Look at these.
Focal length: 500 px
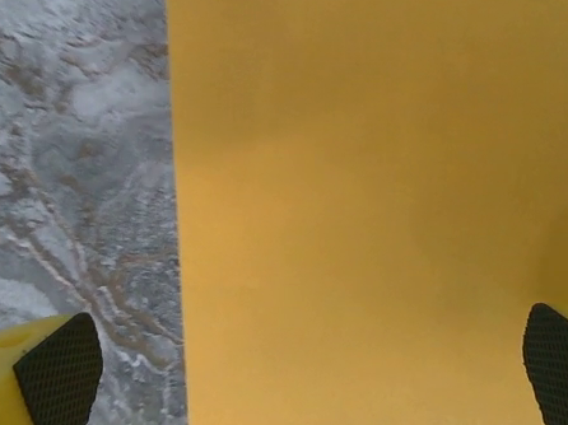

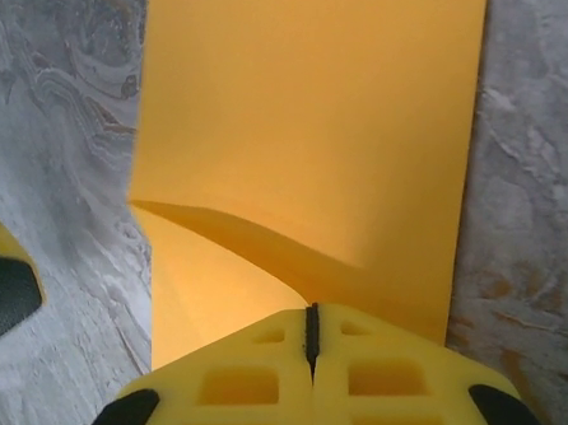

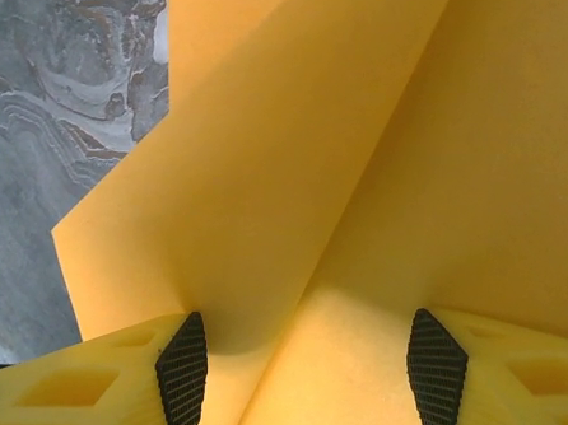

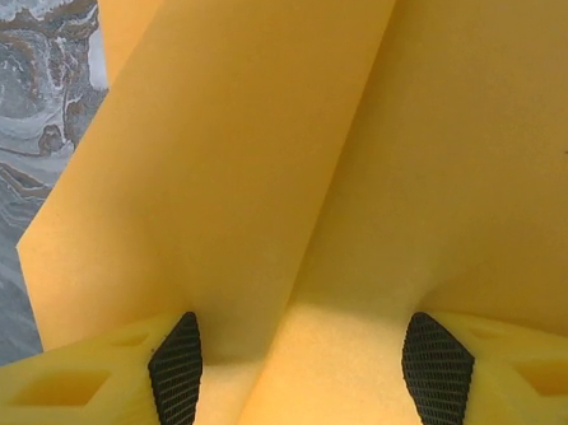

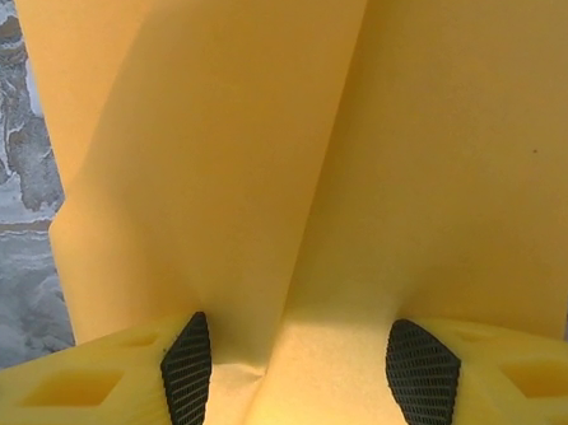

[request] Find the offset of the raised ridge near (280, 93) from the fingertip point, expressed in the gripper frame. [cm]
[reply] 1 left, 4 up, 1 forward
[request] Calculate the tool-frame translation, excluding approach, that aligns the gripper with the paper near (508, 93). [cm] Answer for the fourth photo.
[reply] 3 right, 5 up
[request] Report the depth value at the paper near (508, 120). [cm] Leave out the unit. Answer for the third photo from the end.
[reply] 8
